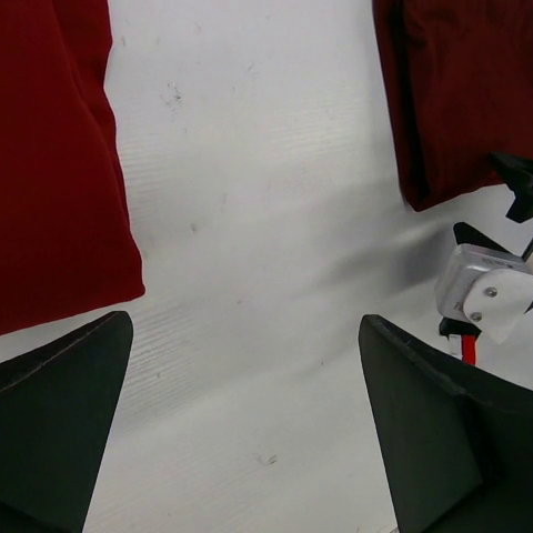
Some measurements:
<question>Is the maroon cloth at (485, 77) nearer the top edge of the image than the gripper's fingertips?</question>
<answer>Yes.</answer>
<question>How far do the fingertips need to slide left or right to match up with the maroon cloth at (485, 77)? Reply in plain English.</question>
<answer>Measured sideways from the fingers, the position of the maroon cloth at (485, 77) is 20.7 centimeters right.</answer>
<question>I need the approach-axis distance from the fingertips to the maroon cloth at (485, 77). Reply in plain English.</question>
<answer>The along-axis distance from the fingertips to the maroon cloth at (485, 77) works out to 30.3 centimeters.</answer>
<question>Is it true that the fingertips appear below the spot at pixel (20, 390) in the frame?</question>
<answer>No.</answer>
